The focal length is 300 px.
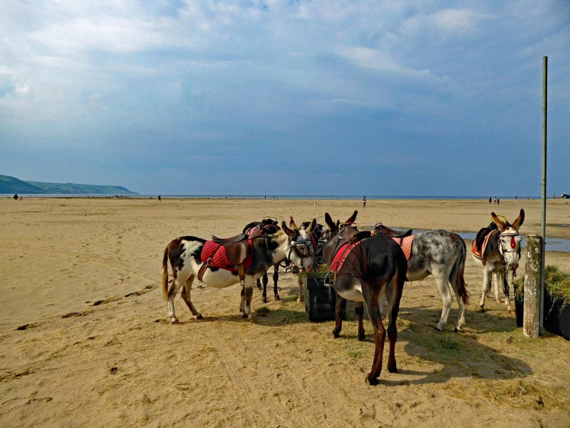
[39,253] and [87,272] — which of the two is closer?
[87,272]

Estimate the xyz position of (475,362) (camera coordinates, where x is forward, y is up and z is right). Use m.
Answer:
(4.73, -2.32, 2.99)

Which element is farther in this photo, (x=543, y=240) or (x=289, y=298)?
(x=289, y=298)

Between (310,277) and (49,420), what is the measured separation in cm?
457

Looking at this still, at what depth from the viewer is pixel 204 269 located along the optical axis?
249 inches

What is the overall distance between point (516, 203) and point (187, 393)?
240ft

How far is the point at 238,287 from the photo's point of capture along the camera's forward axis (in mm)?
9312

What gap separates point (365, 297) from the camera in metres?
4.29

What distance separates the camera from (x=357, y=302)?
217 inches

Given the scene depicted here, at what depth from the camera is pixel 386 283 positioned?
4.25 meters

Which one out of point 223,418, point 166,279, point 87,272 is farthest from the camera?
point 87,272

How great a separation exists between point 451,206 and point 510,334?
48105 mm

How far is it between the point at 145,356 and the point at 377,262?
4.04m

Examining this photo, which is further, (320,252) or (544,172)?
(320,252)

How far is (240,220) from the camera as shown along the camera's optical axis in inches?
1009

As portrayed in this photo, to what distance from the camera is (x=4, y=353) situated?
16.8 ft

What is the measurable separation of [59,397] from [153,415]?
145 cm

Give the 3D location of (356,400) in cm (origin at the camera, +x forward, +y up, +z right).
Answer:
(382, -235, 90)

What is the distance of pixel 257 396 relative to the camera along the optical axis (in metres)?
3.93

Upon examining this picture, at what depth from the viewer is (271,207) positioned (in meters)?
46.0

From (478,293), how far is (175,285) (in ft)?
25.9

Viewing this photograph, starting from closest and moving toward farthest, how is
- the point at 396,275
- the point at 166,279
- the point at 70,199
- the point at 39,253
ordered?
1. the point at 396,275
2. the point at 166,279
3. the point at 39,253
4. the point at 70,199

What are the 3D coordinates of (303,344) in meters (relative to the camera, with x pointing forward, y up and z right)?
(5.45, -2.34, 0.33)
